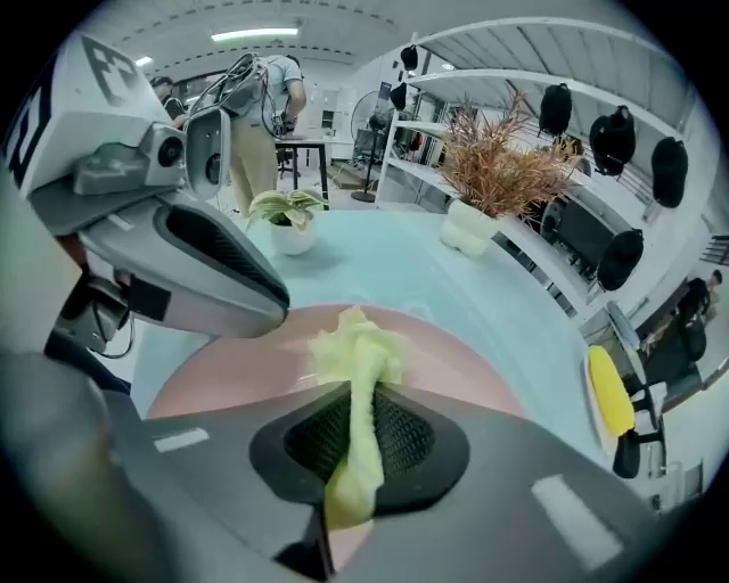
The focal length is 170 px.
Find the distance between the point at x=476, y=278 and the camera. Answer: 24 cm
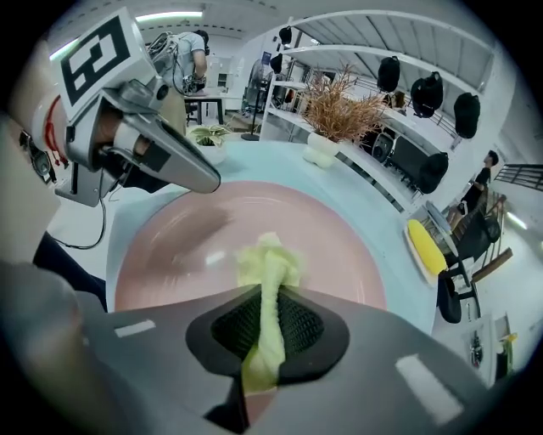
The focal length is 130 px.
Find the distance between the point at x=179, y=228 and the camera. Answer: 12 cm
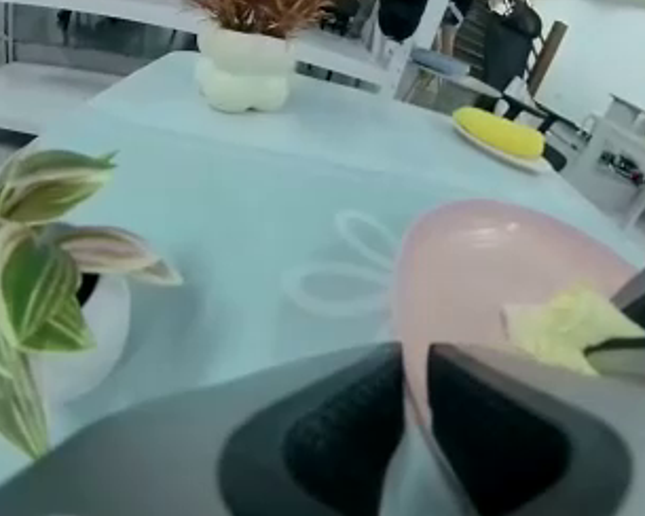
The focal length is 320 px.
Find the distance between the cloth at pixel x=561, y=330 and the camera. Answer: 15 cm
